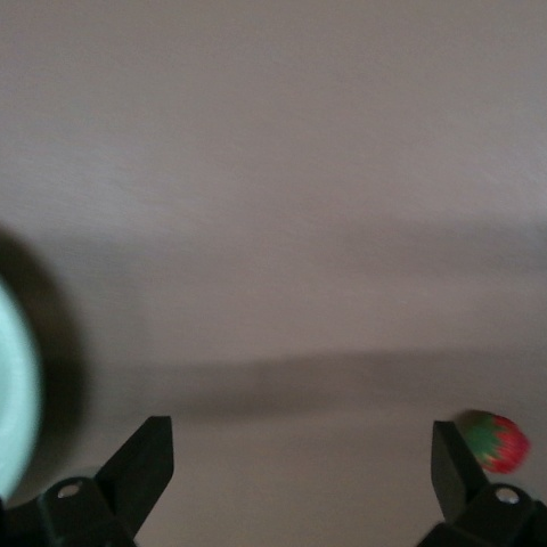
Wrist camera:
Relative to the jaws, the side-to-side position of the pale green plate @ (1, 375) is 16.8 centimeters to the left.
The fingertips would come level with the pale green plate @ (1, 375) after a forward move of 7.2 centimeters.
